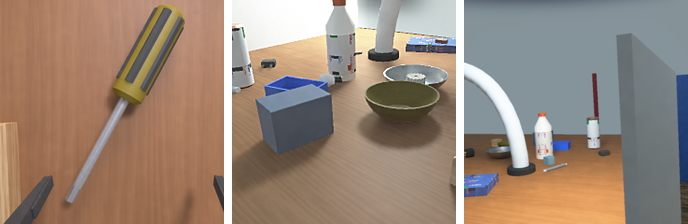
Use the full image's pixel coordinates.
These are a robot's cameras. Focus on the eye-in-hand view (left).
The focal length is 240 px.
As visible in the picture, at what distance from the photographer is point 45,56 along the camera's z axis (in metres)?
0.168

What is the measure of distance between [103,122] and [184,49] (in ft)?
0.259

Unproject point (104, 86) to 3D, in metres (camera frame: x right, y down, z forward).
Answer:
(-0.005, -0.017, 0.170)

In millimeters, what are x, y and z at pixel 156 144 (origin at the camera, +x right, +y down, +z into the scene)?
(32, 24, 172)

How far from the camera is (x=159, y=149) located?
0.172 meters

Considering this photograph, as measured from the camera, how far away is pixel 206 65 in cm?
17.3

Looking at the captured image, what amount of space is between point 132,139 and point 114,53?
0.202 feet

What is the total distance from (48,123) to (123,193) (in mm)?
71

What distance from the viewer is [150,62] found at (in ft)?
0.488

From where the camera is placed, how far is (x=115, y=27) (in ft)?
0.558

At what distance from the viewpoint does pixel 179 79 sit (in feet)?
0.565

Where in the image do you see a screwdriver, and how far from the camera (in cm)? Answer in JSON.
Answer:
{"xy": [136, 78], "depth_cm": 14.8}

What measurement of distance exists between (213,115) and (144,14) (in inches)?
3.52

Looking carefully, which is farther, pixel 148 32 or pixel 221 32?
pixel 221 32

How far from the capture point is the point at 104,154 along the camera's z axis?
0.170m

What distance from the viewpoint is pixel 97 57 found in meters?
0.170

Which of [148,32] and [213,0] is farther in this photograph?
[213,0]
